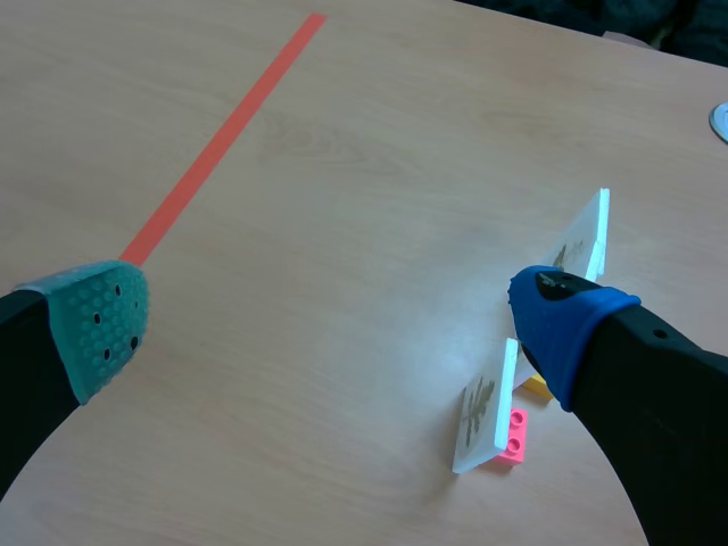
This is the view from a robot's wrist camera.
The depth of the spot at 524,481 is two hundred eighty millimetres.
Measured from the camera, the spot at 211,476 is two hundred seventy-four millimetres away.
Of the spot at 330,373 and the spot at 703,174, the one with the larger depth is the spot at 703,174.
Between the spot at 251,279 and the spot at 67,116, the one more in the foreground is the spot at 251,279.
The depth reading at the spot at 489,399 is two hundred twenty-seven millimetres.
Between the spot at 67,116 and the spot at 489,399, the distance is four hundred fifty-two millimetres.
